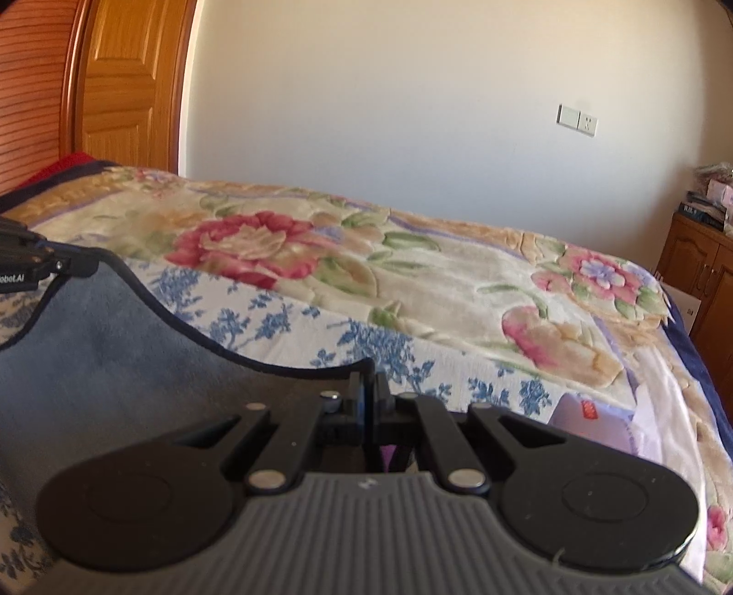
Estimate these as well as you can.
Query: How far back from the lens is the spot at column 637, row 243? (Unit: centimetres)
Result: 113.2 centimetres.
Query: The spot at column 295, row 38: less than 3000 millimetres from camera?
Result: Yes.
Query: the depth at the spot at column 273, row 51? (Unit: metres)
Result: 1.229 metres.
